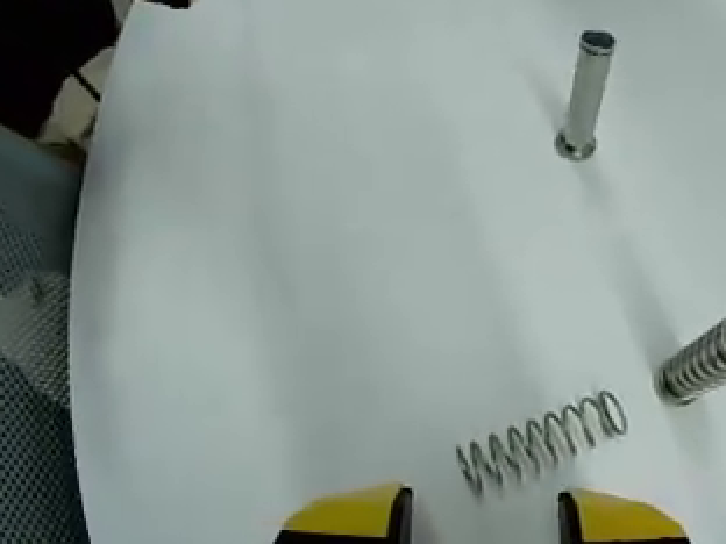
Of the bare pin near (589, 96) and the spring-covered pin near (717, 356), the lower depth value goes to the spring-covered pin.
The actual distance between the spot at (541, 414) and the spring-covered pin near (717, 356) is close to six centimetres.
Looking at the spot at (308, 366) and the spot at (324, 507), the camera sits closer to the spot at (324, 507).
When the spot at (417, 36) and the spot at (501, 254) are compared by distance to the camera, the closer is the spot at (501, 254).
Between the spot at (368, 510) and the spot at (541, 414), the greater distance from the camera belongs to the spot at (541, 414).
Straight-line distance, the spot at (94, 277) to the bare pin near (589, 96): twenty-three centimetres.
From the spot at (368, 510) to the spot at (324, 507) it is one centimetre.
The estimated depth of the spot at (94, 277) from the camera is twenty-one centimetres.
